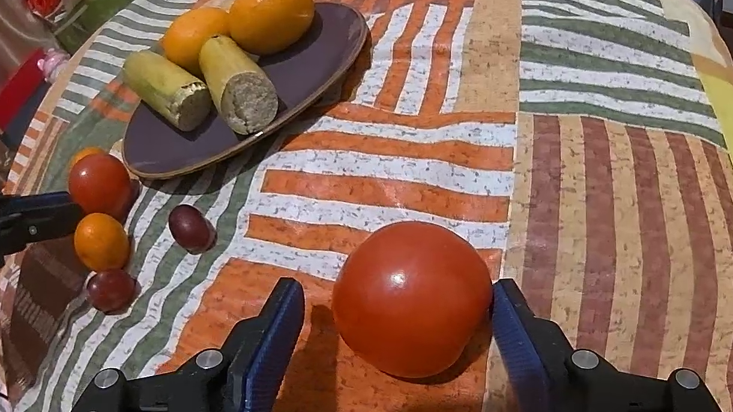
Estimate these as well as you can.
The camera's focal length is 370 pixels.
Input: Which object is physically narrower, the red tomato near [412, 292] or the dark red grape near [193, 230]?
[1] the dark red grape
[2] the red tomato
Output: [1]
Input: With the red tomato near [412, 292] as the destination, does the dark red grape travel closer to the camera or farther from the camera?
[1] closer
[2] farther
Output: [1]
Input: Which direction, right or left, gets the patchwork striped cloth near [536, 101] over to the dark round plate near [319, 60]?
[1] left
[2] right
Output: [1]
